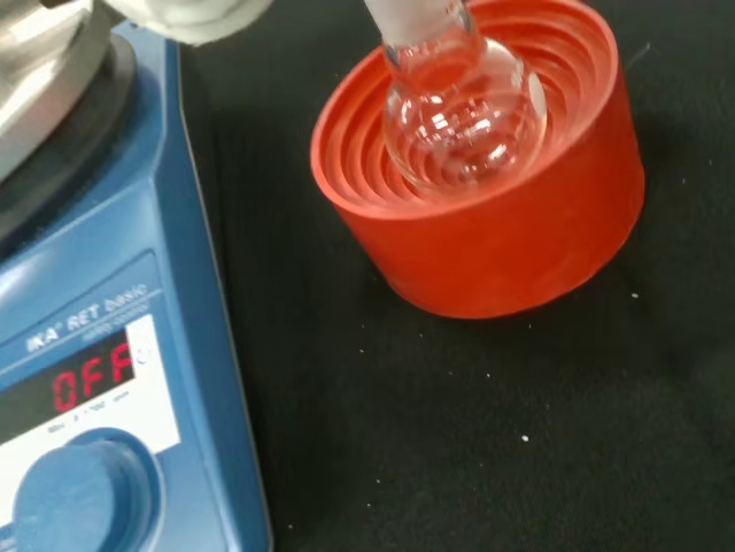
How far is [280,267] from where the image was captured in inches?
10.56

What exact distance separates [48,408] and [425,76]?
0.468 ft

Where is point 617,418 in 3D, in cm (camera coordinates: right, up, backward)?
(6.3, -3.6, -17.9)

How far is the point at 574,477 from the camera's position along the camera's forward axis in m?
0.175

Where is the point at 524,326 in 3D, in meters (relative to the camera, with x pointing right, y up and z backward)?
(0.045, -0.014, -0.207)

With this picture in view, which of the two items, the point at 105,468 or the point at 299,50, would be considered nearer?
the point at 105,468

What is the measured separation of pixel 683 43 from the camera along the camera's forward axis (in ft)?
0.823

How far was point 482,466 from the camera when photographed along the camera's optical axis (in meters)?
0.187

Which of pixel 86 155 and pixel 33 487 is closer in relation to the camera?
pixel 33 487

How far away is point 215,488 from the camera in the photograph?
0.178 m

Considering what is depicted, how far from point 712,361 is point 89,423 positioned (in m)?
0.166

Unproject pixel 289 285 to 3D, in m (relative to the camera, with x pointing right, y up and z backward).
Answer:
(-0.030, -0.003, -0.260)

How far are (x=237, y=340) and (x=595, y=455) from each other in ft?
0.433

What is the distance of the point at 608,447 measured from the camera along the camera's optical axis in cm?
17.6

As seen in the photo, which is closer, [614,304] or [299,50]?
[614,304]

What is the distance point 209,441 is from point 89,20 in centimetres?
16.2

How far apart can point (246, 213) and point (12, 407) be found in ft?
0.404

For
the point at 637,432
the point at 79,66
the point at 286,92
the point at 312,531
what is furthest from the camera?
the point at 286,92

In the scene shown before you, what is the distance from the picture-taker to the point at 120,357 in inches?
7.90

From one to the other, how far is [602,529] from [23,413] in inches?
6.34

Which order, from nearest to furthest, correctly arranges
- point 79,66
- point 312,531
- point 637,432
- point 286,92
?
point 637,432 < point 312,531 < point 79,66 < point 286,92

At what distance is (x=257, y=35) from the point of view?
0.394 meters

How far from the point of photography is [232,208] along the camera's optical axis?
12.01 inches
